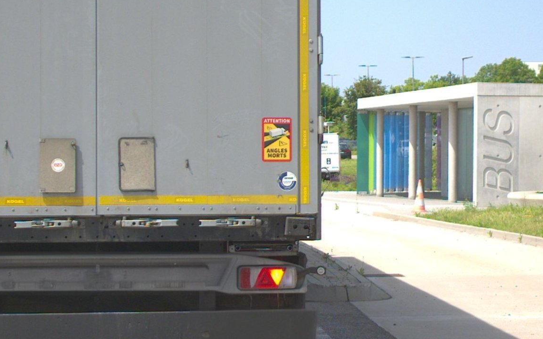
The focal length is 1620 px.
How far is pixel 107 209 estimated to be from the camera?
893cm

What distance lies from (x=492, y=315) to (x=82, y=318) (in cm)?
582

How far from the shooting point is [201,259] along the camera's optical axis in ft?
37.7

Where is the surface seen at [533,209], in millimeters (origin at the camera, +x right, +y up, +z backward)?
(5478, -823, -33842)

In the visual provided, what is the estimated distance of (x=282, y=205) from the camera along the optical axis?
902 centimetres

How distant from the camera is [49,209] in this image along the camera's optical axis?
29.2 ft

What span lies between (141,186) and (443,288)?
31.6ft

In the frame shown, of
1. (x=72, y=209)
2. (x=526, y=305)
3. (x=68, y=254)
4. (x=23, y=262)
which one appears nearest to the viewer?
(x=72, y=209)

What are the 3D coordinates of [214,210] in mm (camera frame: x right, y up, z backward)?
(-313, -227, -8974)

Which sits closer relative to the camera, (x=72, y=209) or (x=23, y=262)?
(x=72, y=209)

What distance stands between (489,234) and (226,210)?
840 inches

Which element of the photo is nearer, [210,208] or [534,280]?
[210,208]

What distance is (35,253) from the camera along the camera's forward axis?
452 inches

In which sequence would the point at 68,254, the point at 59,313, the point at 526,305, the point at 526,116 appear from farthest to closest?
the point at 526,116
the point at 526,305
the point at 68,254
the point at 59,313

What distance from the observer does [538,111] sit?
40.3 meters

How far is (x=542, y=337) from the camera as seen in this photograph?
1320 cm

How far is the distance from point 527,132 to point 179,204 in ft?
105

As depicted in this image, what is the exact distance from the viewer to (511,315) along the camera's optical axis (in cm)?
1496

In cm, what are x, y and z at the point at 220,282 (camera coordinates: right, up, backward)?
(-29, -64, -924)

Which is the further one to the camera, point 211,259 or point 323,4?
point 211,259

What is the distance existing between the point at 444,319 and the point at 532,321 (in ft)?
2.61

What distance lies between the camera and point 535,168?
1588 inches

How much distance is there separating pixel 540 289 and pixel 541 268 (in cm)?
327
